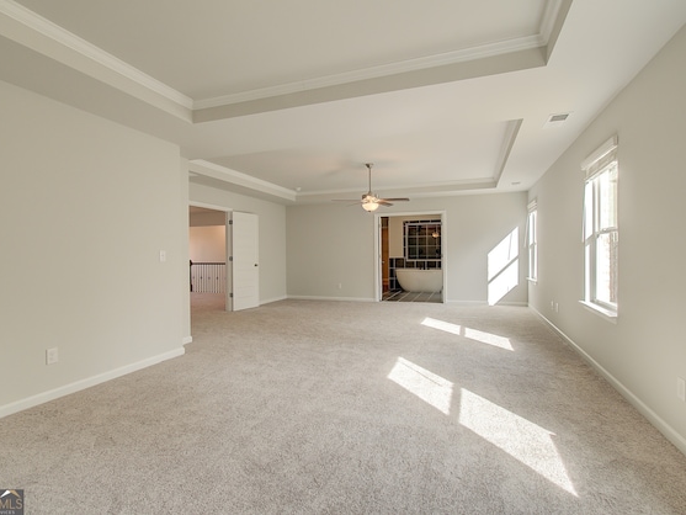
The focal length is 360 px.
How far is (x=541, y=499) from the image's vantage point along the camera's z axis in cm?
165

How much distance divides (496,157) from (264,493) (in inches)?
211

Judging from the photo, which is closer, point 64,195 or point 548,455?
point 548,455

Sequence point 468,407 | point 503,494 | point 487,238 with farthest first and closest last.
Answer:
point 487,238 > point 468,407 > point 503,494

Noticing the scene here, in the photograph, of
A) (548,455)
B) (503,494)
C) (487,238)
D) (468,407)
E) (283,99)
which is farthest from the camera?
(487,238)

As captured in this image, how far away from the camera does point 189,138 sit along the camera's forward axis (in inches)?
153

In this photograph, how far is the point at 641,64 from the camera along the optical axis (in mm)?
2441

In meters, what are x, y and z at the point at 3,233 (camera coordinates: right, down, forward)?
(-2.48, -0.18, 2.58)

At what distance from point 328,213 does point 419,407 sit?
6631 millimetres

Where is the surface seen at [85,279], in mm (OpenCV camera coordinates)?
(-2295, 191, 3151)

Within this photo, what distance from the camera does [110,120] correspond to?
11.0 feet

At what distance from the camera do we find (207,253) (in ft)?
39.7

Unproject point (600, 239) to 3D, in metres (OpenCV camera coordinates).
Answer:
(2.57, -0.18, 3.56)

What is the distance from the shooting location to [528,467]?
74.7 inches

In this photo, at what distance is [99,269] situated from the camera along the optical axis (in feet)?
10.7

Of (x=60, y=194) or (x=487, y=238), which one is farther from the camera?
(x=487, y=238)

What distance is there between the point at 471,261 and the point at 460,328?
285 cm

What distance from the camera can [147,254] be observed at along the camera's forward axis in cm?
378

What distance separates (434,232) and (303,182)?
558cm

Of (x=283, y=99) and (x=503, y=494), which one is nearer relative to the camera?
(x=503, y=494)

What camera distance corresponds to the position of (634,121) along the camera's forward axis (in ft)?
8.57

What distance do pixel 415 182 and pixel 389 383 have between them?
5.12 metres

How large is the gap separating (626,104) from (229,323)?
565 centimetres
